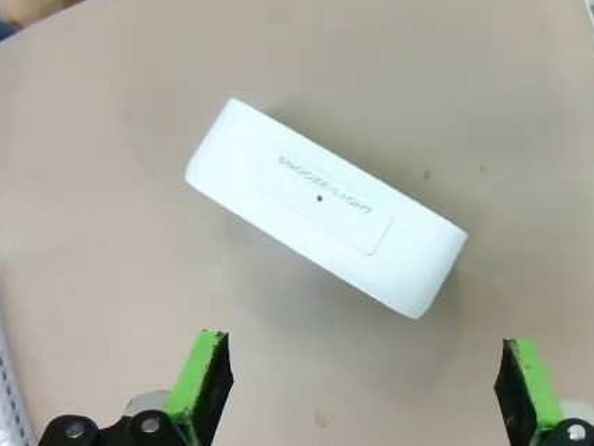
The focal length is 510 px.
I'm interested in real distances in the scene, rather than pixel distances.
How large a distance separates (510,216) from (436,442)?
14.2 cm

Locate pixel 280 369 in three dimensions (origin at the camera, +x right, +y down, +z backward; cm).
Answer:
(-1.1, 9.1, -31.1)

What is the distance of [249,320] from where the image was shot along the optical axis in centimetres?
31.6

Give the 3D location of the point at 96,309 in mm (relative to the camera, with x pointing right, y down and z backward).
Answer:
(-146, 64, -352)

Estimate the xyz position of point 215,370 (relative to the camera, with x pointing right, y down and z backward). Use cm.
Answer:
(-2.2, 3.9, -13.1)

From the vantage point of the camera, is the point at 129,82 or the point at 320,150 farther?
the point at 129,82

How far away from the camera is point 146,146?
33.4 centimetres

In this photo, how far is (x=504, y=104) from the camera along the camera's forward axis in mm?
266

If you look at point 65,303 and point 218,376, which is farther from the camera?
point 65,303

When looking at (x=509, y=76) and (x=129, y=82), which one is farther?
(x=129, y=82)

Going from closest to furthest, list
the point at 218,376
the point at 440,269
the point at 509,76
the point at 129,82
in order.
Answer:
the point at 218,376
the point at 440,269
the point at 509,76
the point at 129,82

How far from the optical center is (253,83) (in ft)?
1.023

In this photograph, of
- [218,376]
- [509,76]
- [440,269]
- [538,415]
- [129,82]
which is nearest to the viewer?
[538,415]

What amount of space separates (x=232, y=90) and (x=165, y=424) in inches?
9.89

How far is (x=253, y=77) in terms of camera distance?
31.2cm

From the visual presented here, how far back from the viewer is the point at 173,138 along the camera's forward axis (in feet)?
1.078

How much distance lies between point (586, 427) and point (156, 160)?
30.1cm

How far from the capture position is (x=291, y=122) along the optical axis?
0.304 m

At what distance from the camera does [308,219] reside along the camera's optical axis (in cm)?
22.2

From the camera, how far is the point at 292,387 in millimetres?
309

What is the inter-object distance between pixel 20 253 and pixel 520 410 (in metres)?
0.384

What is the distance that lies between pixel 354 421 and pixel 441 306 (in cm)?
9.0

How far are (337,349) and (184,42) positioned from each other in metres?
0.222
